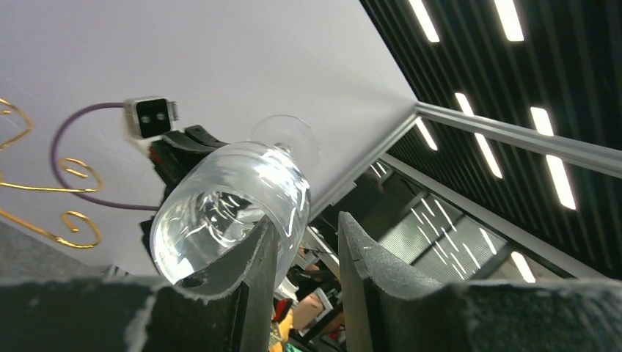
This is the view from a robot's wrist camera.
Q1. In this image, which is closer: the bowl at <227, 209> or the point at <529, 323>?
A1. the point at <529, 323>

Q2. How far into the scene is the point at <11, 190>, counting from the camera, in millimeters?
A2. around 673 millimeters

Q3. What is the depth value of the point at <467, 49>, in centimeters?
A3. around 233.3 centimeters

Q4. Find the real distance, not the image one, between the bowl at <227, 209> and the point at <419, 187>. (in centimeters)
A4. around 515.8 centimeters

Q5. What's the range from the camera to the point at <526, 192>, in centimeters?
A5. around 314.9 centimeters

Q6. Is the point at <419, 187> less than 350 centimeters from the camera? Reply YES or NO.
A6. NO

